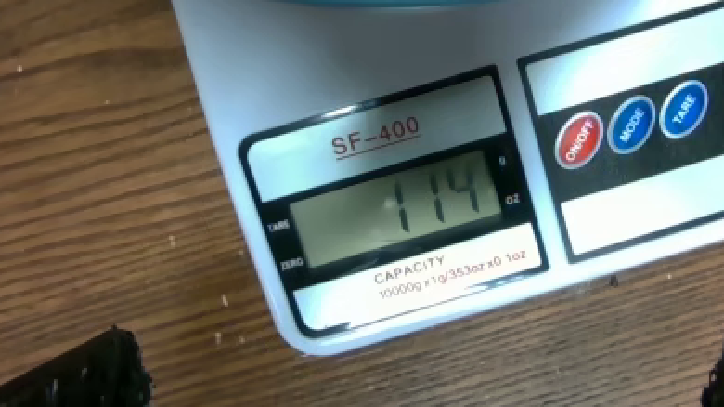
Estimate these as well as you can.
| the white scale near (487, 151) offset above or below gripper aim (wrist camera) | up by 4 mm |
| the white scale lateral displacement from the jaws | right by 12 mm |
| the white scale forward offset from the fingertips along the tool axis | 70 mm |
